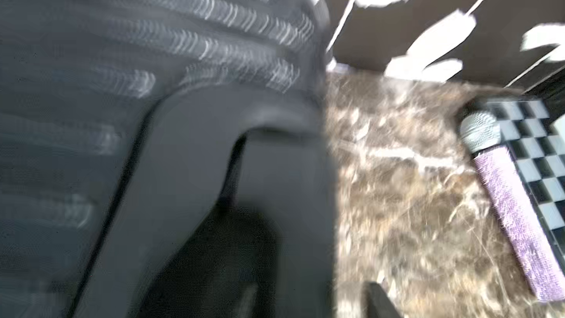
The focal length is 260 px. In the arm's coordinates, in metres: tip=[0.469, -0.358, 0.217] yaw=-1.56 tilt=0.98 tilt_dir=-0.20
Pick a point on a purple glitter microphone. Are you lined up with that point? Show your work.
Purple glitter microphone: at (517, 218)
Spot straight below the gripper: (251, 294)
Error right in the image ~ 0.339 m
Error up in the image ~ 0.082 m
Image right, in the arm's axes = (cos(yaw), sin(yaw)) = (cos(-1.56), sin(-1.56)) = (0.011, -1.000)
Image up, in the arm's axes = (-sin(yaw), cos(yaw)) = (1.000, 0.011)
Move = error right * image right + error up * image up = 0.339 * (0.011, -1.000) + 0.082 * (1.000, 0.011) = (0.086, -0.338) m
Target = tip + move = (0.469, -0.358) + (0.086, -0.338) = (0.555, -0.696) m
Length of the move = sqrt(0.086**2 + (-0.338)**2) = 0.349 m
Lined up (within 0.02 m)? 0.349 >= 0.02, so no
